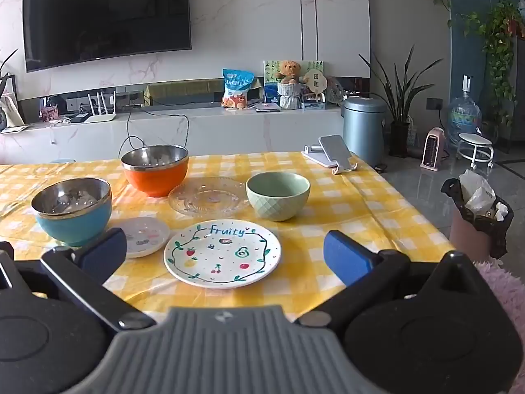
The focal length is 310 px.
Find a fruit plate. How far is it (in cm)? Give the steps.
Position in the image: (220, 253)
Endpoints: (163, 254), (280, 254)
Apparent size = 280 - 163 = 117 px
Actual size: about 14.7 cm
Depth = focal length * actual size / apparent size = 310 * 14.7 / 117 = 38.9 cm
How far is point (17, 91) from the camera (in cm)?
193.0
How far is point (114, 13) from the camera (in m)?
1.690
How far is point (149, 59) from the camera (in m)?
1.882
